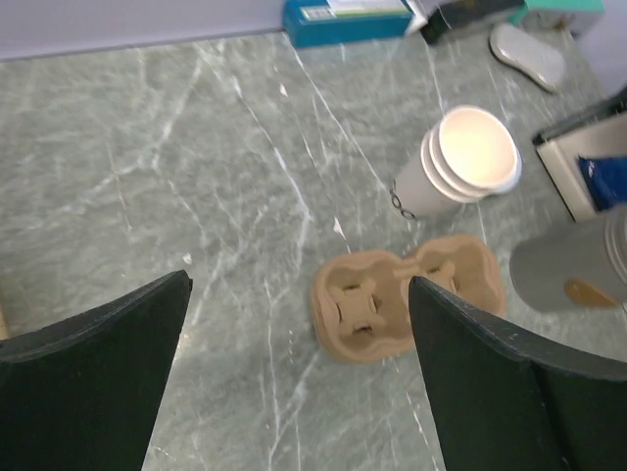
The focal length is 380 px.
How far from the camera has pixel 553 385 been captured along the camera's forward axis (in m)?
0.060

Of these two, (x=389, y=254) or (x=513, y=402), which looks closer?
(x=513, y=402)

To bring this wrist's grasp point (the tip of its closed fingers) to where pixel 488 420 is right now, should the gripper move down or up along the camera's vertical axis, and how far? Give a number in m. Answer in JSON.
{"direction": "down", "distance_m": 0.022}

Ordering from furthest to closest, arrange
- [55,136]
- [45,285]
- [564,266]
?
[564,266]
[55,136]
[45,285]

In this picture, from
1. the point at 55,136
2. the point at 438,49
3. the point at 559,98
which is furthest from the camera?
the point at 559,98

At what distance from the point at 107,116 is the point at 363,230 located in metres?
0.325

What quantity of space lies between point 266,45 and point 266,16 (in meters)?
0.040

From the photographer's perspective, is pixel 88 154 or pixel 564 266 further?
pixel 564 266

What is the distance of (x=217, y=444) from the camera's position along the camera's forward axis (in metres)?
0.366

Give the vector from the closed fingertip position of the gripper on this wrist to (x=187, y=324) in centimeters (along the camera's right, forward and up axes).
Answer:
(-12.1, 24.0, -7.0)

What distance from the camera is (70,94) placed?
1.392 feet

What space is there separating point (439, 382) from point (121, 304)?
9.4 cm

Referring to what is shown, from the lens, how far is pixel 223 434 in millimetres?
370

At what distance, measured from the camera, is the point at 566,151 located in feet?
1.894

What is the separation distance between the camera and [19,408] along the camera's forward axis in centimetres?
6.5

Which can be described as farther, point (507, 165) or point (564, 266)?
point (564, 266)

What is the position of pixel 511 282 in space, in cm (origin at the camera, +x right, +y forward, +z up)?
(27.0, 51.5, -6.0)

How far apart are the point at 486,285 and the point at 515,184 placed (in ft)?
0.724

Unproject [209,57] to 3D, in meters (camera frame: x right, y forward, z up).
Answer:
(-0.132, 0.486, 0.230)

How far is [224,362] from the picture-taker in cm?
38.9

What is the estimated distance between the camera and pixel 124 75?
44.8cm

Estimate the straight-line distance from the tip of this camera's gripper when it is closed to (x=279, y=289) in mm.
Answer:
281

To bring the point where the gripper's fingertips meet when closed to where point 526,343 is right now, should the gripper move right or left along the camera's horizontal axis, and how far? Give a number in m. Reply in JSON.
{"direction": "right", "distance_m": 0.053}

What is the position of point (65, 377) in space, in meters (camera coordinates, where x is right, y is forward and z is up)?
(-0.050, 0.077, -0.028)

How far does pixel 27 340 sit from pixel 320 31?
53.5 cm

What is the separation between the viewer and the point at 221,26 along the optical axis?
501 millimetres

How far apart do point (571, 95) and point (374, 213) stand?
1.536ft
